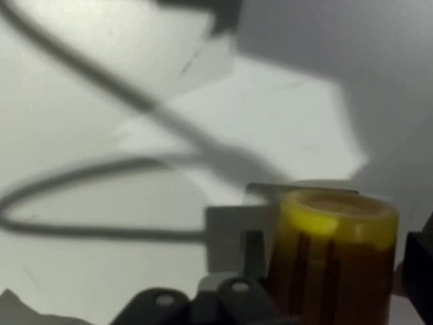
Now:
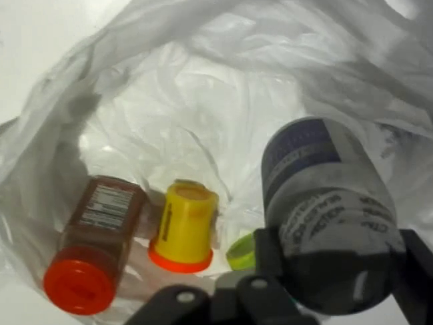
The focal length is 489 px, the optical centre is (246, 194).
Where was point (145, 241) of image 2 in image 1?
out of view
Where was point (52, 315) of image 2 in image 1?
out of view
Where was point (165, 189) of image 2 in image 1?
out of view
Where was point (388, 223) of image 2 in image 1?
moved
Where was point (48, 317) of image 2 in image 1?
out of view
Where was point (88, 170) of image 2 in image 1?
out of view
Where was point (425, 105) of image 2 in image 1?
out of view
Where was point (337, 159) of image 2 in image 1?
out of view
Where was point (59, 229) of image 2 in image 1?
out of view
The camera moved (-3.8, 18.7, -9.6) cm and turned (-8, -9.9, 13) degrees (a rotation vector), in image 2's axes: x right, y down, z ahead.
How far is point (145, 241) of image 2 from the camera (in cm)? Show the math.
In image 1: out of view, so can't triangulate
Depth ≈ 38.7 cm
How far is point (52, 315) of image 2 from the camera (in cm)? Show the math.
In image 1: out of view, so can't triangulate
Depth ≈ 46.8 cm
